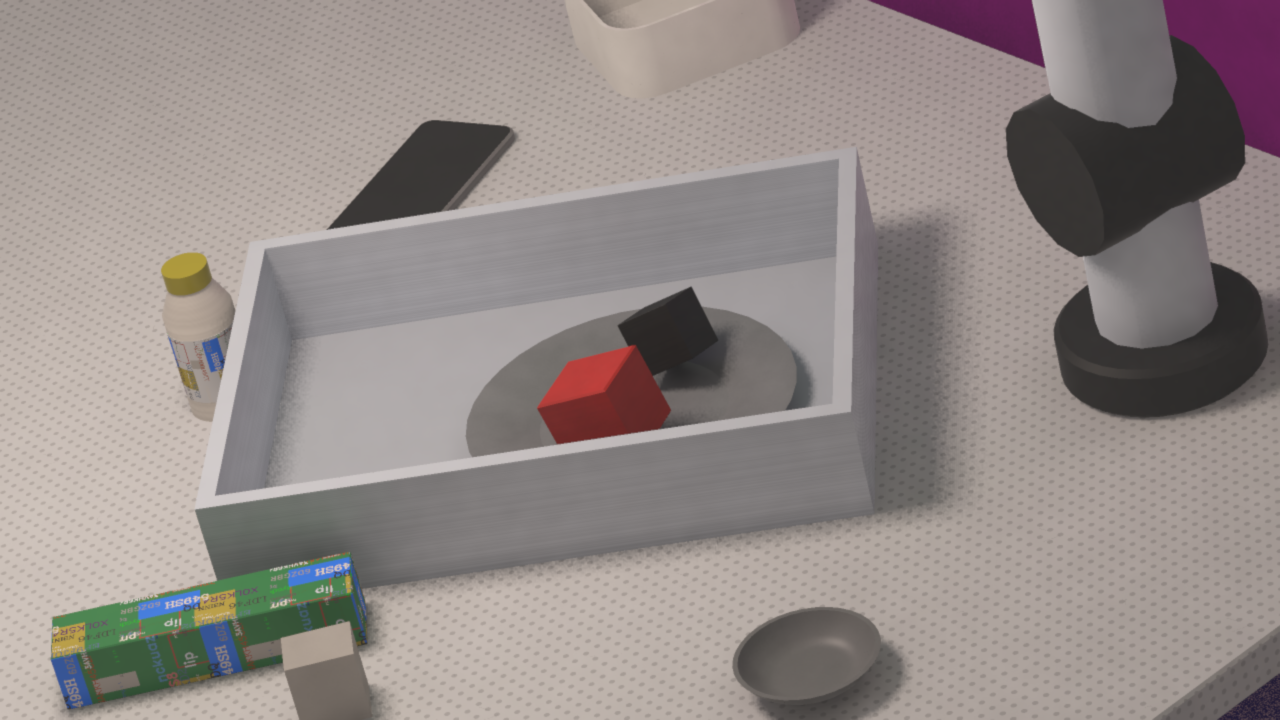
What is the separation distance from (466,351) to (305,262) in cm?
12.2

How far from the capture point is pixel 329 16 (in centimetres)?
366.9

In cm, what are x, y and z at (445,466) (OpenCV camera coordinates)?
(-11.6, 6.3, 300.5)

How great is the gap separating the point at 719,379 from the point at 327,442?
254 mm

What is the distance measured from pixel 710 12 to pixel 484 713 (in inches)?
27.92

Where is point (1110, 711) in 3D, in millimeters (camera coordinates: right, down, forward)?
(261, 195, 2797)

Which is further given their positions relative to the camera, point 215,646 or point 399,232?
point 399,232

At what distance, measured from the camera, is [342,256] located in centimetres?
326.3

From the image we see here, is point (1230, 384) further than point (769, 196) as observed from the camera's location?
No

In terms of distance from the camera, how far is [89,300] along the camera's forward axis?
340.4cm

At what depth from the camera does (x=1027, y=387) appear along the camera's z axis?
3.08 metres

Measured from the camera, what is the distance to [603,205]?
323.2 centimetres

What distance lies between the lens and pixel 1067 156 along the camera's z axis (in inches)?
115.79

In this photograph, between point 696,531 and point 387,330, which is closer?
point 696,531

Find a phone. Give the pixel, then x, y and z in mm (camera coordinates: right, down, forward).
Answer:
[429, 172], at (-143, -128, 3434)

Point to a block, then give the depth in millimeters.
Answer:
(326, 674), 2919 millimeters

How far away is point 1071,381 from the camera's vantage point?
304.8 centimetres

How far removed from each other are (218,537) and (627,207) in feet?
1.23

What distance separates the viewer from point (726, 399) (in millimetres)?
3126
